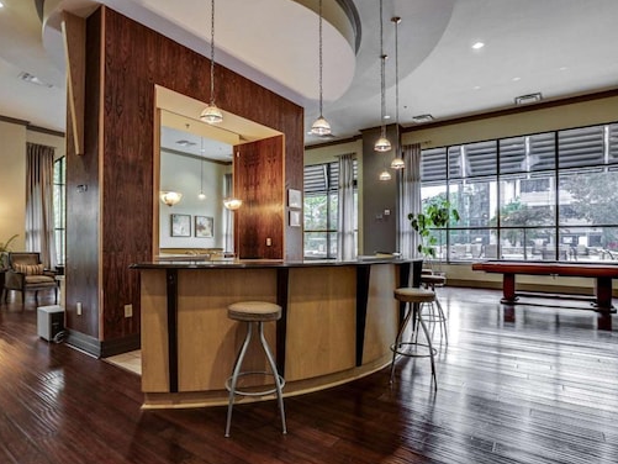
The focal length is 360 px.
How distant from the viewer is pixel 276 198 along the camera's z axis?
6445 mm

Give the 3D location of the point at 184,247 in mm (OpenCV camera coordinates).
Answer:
(-4313, 536, 11985)

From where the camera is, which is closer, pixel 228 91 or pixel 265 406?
pixel 265 406

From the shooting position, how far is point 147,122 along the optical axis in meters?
4.05

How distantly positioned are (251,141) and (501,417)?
18.6ft

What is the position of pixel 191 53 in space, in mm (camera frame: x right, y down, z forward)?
(-1541, -2319, 4618)

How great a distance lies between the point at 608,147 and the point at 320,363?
347 inches

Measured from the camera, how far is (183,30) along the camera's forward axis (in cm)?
417

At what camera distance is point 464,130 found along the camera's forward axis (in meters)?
9.58

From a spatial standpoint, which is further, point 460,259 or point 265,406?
point 460,259

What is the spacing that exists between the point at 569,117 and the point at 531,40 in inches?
138

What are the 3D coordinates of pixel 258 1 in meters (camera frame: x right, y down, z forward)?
(-0.53, -2.36, 3.70)

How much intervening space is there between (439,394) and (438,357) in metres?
0.98

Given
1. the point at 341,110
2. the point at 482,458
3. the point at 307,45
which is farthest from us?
the point at 341,110

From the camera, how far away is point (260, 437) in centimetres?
212

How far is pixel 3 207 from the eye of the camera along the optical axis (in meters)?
8.13

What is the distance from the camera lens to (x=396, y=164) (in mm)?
5647

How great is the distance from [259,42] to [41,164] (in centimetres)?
778

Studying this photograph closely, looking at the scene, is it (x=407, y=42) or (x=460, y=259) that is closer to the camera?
(x=407, y=42)

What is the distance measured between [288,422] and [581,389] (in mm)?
2411

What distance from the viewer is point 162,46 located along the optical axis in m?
4.25

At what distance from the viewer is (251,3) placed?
3722 millimetres

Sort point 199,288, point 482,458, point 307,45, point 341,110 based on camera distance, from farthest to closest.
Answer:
point 341,110 > point 307,45 > point 199,288 > point 482,458
